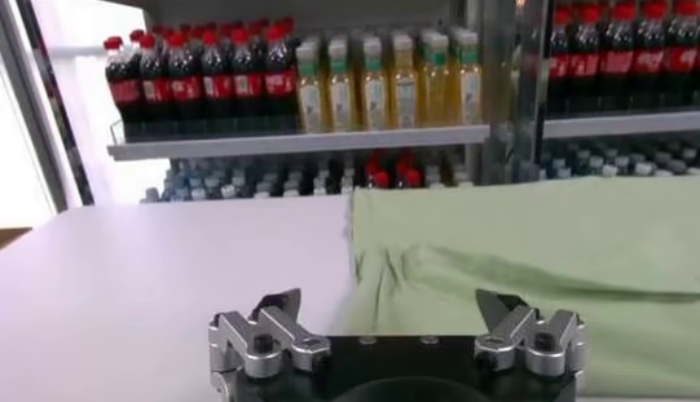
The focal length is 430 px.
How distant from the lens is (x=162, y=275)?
0.362 m

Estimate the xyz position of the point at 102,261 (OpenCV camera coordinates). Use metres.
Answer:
(-0.221, 0.054, 0.388)

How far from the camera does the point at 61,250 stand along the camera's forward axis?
413mm

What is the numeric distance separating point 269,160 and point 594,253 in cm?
103.9

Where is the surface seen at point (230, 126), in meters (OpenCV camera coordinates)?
(-0.282, -0.179, 1.017)

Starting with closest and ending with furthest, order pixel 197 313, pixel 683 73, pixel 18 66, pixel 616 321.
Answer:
1. pixel 616 321
2. pixel 197 313
3. pixel 683 73
4. pixel 18 66

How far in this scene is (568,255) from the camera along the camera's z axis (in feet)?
1.152

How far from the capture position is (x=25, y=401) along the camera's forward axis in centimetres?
25.1

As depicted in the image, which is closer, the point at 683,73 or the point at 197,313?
the point at 197,313

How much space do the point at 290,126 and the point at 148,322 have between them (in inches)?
29.81

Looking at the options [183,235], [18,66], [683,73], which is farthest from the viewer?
[18,66]

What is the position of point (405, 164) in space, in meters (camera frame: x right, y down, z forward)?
(0.147, -0.096, 1.114)

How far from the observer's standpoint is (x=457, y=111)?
0.990m

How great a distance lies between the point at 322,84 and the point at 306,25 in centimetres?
34.2

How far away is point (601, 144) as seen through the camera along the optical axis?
1183 millimetres

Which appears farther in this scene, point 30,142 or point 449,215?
point 30,142

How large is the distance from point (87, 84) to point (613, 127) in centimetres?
171.0

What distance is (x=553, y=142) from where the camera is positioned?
1.205m

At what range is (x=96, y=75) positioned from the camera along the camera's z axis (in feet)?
5.168

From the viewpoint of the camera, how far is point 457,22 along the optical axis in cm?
121.5

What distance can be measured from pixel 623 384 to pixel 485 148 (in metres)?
0.825

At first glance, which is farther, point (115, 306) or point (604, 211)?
point (604, 211)

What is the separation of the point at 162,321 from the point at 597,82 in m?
1.028
